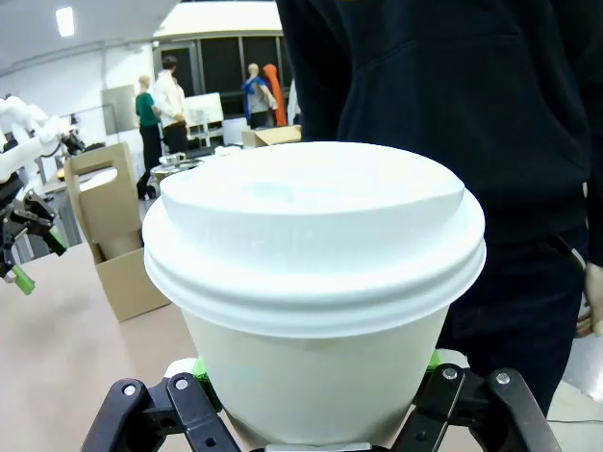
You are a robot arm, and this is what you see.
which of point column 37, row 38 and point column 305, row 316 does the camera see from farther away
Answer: Point column 37, row 38, it's more distant.
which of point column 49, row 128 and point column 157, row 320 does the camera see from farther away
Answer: Point column 49, row 128, it's more distant.
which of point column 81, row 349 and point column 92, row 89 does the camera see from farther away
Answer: Point column 92, row 89, it's more distant.
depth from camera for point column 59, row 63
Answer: Point column 59, row 63 sits about 440 cm away.
